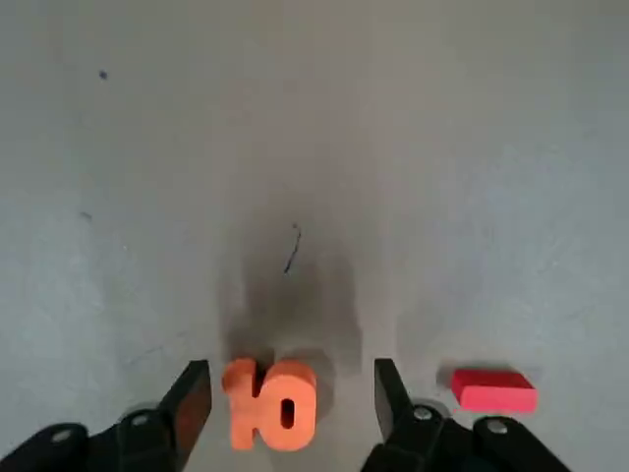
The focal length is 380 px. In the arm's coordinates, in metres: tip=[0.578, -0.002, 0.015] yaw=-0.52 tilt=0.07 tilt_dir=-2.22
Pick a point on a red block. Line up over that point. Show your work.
Red block: pixel (482, 390)
Going straight down, the gripper lands at: (295, 370)
Gap right in the picture ~ 0.078 m
Gap up in the picture ~ -0.011 m
Picture right, in the arm's axes = (cos(yaw), sin(yaw)) = (cos(-0.52), sin(-0.52)) = (0.868, -0.497)
Picture up, in the arm's axes = (-sin(yaw), cos(yaw)) = (0.497, 0.868)
Move = gap right * picture right + gap up * picture up = 0.078 * (0.868, -0.497) + (-0.011) * (0.497, 0.868) = (0.062, -0.048) m
Target = tip + move = (0.578, -0.002) + (0.062, -0.048) = (0.640, -0.050) m
Length of the move = sqrt(0.062**2 + (-0.048)**2) = 0.078 m
Lined up already (within 0.02 m)? 0.078 >= 0.02, so no
